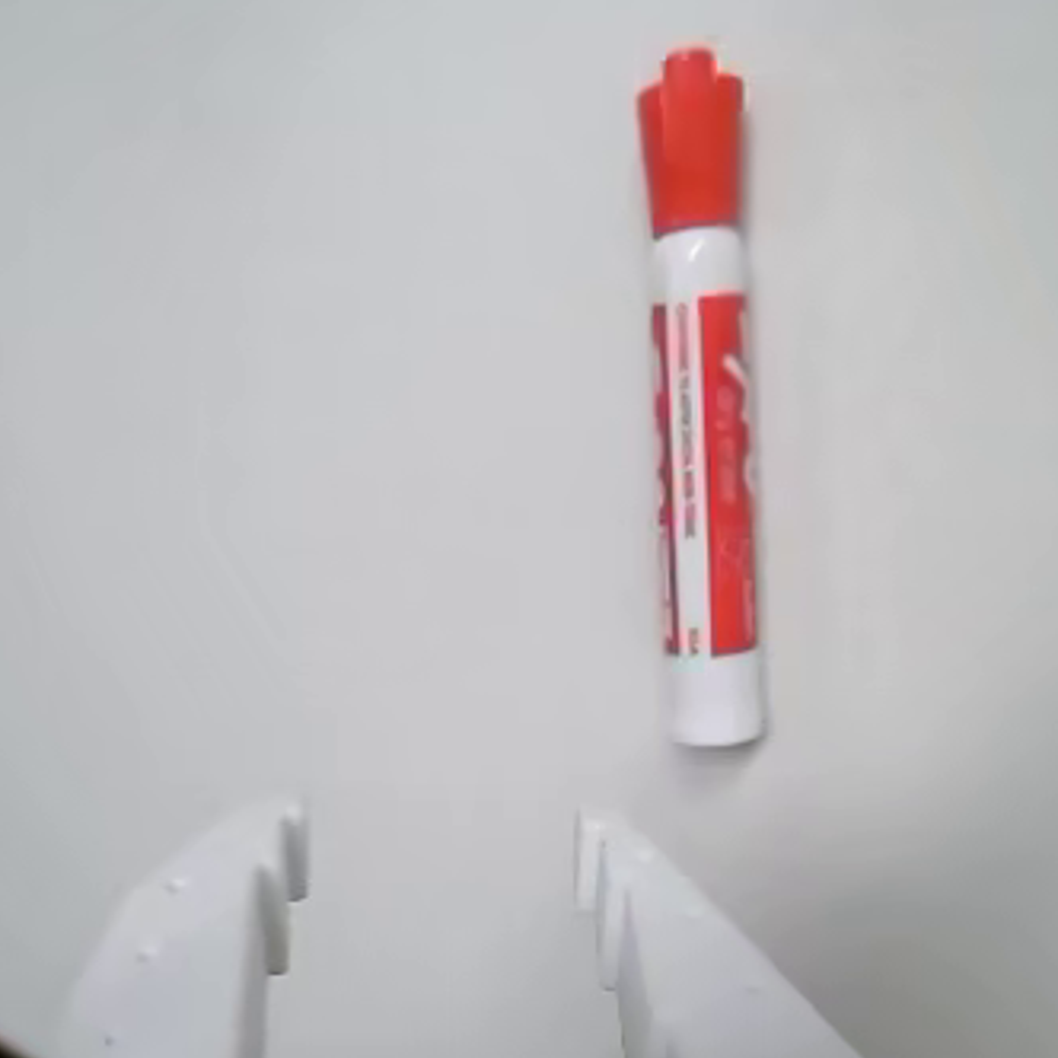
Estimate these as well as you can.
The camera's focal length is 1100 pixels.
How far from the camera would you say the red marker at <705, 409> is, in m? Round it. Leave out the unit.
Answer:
0.19
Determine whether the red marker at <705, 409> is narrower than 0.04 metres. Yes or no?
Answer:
yes
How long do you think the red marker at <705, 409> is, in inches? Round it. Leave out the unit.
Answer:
5
